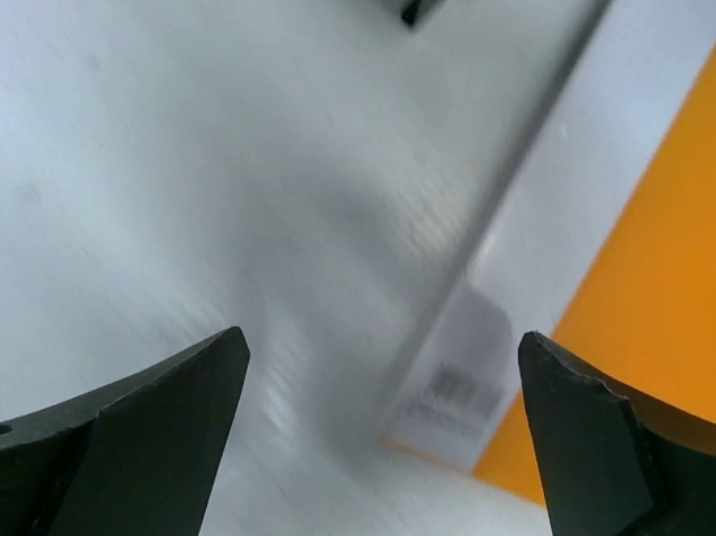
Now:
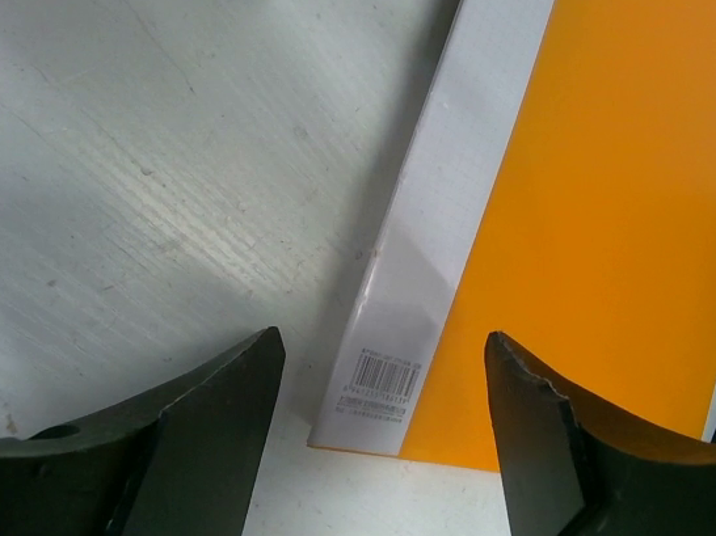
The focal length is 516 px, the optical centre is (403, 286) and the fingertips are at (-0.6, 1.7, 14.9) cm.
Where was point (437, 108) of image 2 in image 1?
[553, 134]
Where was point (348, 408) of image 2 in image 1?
[419, 414]
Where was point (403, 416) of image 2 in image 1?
[480, 435]
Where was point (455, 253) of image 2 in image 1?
[567, 271]
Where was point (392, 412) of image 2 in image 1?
[468, 428]
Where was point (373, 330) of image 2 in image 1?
[453, 344]
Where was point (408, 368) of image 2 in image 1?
[487, 390]
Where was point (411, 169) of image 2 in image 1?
[517, 190]
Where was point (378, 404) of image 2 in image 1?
[452, 418]
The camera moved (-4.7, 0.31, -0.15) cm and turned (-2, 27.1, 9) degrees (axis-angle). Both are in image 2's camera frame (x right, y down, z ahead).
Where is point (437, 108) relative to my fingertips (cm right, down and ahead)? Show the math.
Match in image 1: (553, 134)
Lens distortion: small
Without the rotation = (553, 134) rotated by (2, -27.1, -9) degrees = (278, 114)
Disparity in x = 278 - 437 = -159 px
Pixels from centre = 278 - 403 = -125 px
Depth = (focal length · move right - pixels from centre · move ahead) / disparity = (516 · (-4.7) - (-125) · (-0.15)) / (-159) = (-2425.2 - 18.75) / (-159) = -2443.95 / (-159) = 15.4 cm
Right of the camera = (x - centre x) · depth / focal length = (437 - 403) · 15.4 / 516 = 1.0 cm
Down from the camera = (y - centre y) · depth / focal length = (108 - 286) · 15.4 / 516 = -5.3 cm
From the fingertips = (right, down, depth) - fingertips = (1.0, -5.3, 15.4) - (-0.6, 1.7, 14.9) = (1.6, -7.0, 0.5) cm
If I closed now, would that point be between the fingertips? no
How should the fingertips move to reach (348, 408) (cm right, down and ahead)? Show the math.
Match in image 1: (419, 414)
Lens distortion: small
Without the rotation = (419, 414) rotated by (2, -27.1, -9) degrees = (182, 422)
Disparity in x = 182 - 348 = -166 px
Pixels from centre = 182 - 403 = -221 px
Depth = (focal length · move right - pixels from centre · move ahead) / disparity = (516 · (-4.7) - (-221) · (-0.15)) / (-166) = (-2425.2 - 33.15) / (-166) = -2458.35 / (-166) = 14.8 cm
Right of the camera = (x - centre x) · depth / focal length = (348 - 403) · 14.8 / 516 = -1.6 cm
Down from the camera = (y - centre y) · depth / focal length = (408 - 286) · 14.8 / 516 = 3.5 cm
From the fingertips = (right, down, depth) - fingertips = (-1.6, 3.5, 14.8) - (-0.6, 1.7, 14.9) = (-1.0, 1.8, -0.1) cm
If I closed now, would that point be between the fingertips? maybe
